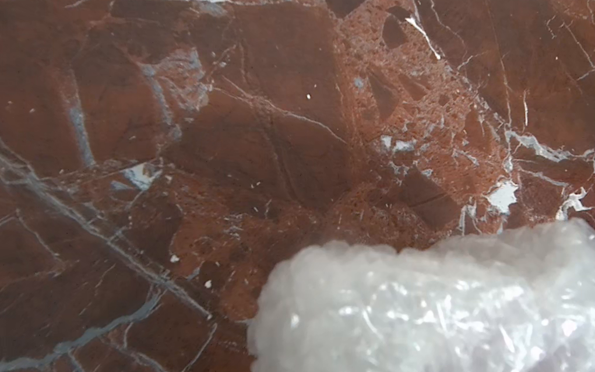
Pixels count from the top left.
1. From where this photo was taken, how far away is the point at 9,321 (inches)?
6 in, roughly.
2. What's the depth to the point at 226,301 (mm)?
Roughly 157 mm.
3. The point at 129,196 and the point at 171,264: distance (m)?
0.03 m
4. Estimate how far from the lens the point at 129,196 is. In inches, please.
Somewhere near 6 in.
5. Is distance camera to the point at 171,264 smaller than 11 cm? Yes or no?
no
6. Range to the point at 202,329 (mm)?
About 153 mm from the camera.
